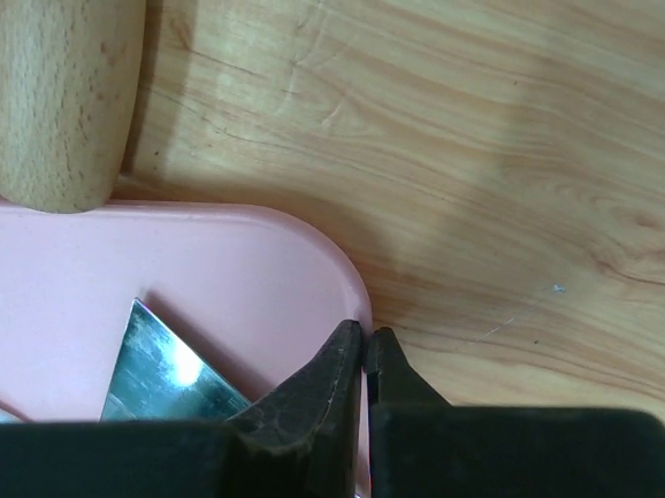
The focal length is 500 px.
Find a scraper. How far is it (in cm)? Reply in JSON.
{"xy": [166, 384], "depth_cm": 17.4}
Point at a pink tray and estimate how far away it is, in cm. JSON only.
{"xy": [27, 278], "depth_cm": 16.8}
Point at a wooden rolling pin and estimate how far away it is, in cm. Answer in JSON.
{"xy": [60, 45], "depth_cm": 10.4}
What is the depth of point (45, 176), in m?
0.12
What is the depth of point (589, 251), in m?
0.13
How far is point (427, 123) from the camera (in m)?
0.12
